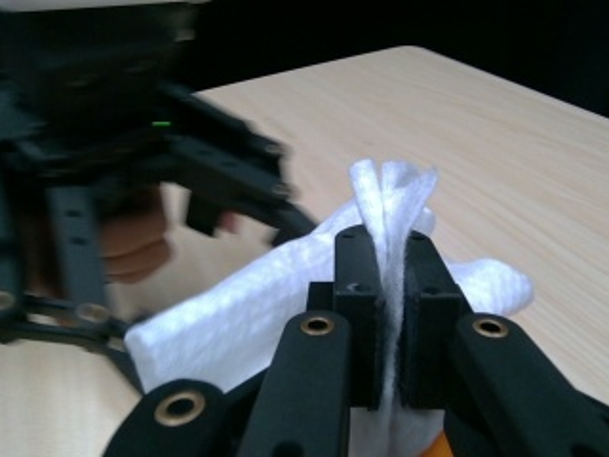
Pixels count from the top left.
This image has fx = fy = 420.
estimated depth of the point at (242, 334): 97 mm
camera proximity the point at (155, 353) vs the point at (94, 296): The point at (155, 353)
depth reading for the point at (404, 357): 79 mm
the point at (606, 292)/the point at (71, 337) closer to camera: The point at (71, 337)
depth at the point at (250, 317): 98 mm
